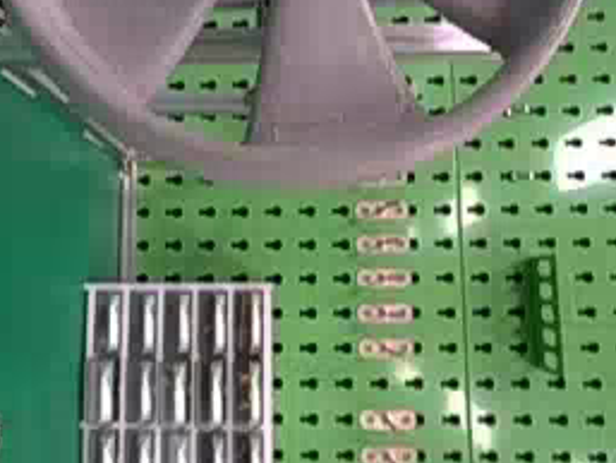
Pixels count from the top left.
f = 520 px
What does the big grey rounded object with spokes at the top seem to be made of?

Grey plastic, by the look of it

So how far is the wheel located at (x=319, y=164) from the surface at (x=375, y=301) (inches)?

roughly 22.5in

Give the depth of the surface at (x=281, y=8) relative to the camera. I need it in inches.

roughly 9.2in

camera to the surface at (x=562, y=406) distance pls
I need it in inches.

roughly 30.2in

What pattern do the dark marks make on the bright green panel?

Regular rows of keyhole-shaped holes

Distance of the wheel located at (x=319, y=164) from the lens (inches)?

roughly 8.5in

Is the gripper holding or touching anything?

No gripper can be seen holding or touching anything.

